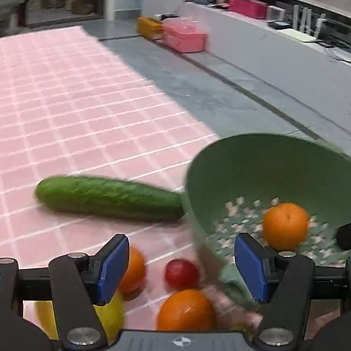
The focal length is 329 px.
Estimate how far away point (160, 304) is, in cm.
25.5
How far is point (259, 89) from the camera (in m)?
1.72
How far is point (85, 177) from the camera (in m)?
0.32
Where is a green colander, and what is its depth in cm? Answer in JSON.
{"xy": [250, 164], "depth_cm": 34.8}
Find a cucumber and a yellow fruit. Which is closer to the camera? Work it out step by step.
Cucumber: pixel (109, 197), depth ≈ 31.1 cm
Yellow fruit: pixel (113, 313), depth ≈ 19.6 cm
Compare the depths: 19.6 < 31.1
Closer: yellow fruit
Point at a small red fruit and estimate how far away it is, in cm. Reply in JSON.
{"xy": [181, 273], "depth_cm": 25.8}
